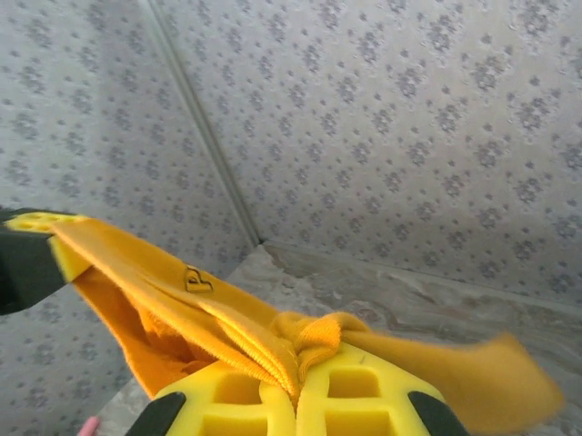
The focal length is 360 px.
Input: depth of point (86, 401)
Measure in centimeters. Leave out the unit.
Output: 78.9
